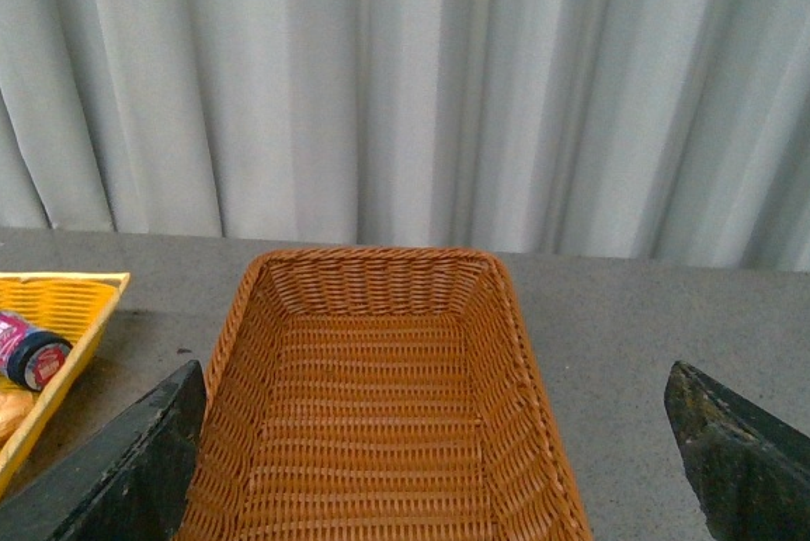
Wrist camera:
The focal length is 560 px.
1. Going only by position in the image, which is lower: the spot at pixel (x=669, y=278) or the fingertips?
The fingertips
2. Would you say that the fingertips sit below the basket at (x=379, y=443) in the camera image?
No
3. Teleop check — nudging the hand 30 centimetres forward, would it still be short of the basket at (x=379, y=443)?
No
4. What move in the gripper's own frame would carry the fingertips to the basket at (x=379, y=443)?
Left by 0.8 centimetres, down by 26.3 centimetres and forward by 21.2 centimetres
